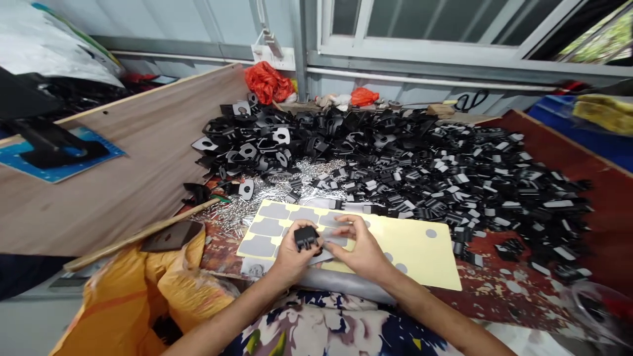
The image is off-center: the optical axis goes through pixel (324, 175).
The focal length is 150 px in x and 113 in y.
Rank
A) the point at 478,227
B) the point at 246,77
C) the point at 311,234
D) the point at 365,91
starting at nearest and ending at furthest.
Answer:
the point at 311,234, the point at 478,227, the point at 246,77, the point at 365,91

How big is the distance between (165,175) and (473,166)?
85.3 cm

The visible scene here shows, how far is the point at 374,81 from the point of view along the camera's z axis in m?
0.688

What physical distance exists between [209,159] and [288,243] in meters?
0.445

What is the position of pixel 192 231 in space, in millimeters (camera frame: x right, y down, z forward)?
(-318, 178, 373)

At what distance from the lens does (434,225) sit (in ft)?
1.288

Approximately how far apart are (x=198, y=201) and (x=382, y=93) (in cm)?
91.5

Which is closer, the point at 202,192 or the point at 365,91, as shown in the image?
the point at 202,192

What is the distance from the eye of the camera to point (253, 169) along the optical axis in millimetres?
497

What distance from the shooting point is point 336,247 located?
27.2 cm

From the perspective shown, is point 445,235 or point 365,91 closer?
point 445,235

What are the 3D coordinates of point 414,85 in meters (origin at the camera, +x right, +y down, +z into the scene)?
(0.396, -0.530, 0.681)

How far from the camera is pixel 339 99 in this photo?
670mm

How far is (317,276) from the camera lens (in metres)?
0.328

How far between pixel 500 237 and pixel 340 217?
48.1cm

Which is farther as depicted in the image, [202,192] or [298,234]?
[202,192]

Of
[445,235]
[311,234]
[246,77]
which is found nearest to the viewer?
[311,234]

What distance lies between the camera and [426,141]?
21.18 inches

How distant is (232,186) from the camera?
482 mm

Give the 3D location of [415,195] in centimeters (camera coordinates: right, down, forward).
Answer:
(25.2, 7.1, 43.1)

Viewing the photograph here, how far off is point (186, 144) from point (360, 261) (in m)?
0.553

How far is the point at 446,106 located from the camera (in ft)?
2.287

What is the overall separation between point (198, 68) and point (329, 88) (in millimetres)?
619
